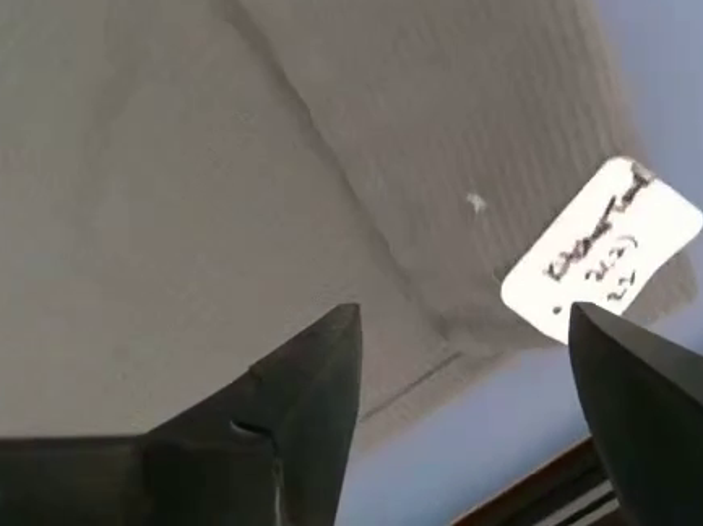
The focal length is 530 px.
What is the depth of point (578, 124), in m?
0.15
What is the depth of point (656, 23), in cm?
14.1
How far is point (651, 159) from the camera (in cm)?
15.9
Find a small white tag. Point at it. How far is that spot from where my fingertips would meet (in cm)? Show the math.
Where the fingertips would meet: pixel (464, 325), depth ≈ 10.9 cm
Small white tag: pixel (629, 219), depth ≈ 16.7 cm
Forward = object depth - fingertip depth = 16.7 - 10.9 = 5.8 cm
Right of the fingertips ≈ 5.8 cm
Down from the fingertips ≈ -2.4 cm
Straight-line distance = √(forward² + right² + down²) = √(5.8² + 5.8² + (-2.4)²) = 8.5 cm
